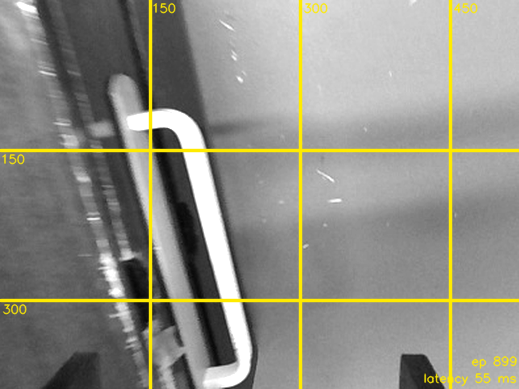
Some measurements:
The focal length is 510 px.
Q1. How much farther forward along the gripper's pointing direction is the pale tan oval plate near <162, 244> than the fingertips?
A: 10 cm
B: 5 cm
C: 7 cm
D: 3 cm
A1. A

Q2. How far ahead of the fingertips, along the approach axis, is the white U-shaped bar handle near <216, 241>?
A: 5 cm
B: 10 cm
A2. B

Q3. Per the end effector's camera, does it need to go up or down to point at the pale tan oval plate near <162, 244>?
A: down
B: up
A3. B

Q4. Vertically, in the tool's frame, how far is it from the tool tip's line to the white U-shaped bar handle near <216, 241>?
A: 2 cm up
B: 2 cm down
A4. A

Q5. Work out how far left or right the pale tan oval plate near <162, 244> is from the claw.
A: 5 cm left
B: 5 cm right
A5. A

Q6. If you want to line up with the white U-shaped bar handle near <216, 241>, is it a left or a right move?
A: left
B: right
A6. A

